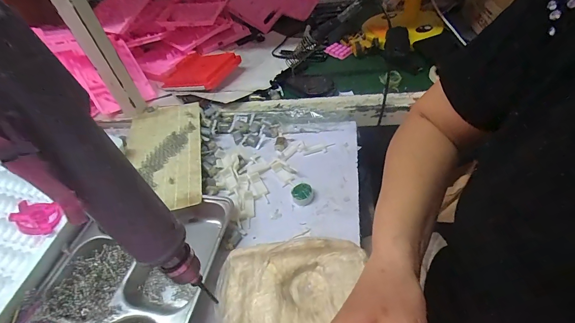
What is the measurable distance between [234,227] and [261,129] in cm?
21.1

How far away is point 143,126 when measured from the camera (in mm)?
587

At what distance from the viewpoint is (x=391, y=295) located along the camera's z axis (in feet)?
0.758

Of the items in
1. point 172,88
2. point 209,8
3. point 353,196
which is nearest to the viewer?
point 353,196

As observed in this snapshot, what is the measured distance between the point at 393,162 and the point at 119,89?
22.03 inches

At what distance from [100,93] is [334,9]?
27.54 inches

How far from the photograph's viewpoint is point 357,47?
708 millimetres

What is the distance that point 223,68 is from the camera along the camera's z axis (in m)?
0.705

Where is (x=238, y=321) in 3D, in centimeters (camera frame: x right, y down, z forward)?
(-5.5, 18.0, 34.0)

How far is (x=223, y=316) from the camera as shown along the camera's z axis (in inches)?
13.62

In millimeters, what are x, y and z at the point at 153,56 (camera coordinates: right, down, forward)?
(-369, -289, 838)

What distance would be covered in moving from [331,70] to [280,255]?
1.571ft

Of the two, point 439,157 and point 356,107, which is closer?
point 439,157

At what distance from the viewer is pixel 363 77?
2.177 feet

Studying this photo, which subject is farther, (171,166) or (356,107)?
(356,107)

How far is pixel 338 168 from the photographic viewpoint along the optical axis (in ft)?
1.656

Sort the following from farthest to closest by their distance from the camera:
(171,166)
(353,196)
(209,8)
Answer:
(209,8)
(171,166)
(353,196)

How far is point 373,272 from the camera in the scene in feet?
0.823

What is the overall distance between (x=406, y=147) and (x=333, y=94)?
29.6cm

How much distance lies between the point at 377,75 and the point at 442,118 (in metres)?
0.330

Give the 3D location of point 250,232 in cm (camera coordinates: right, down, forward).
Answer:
(-5.4, 10.4, 44.5)

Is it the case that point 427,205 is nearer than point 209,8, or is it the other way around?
point 427,205

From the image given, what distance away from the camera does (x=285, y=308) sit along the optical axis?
346 mm
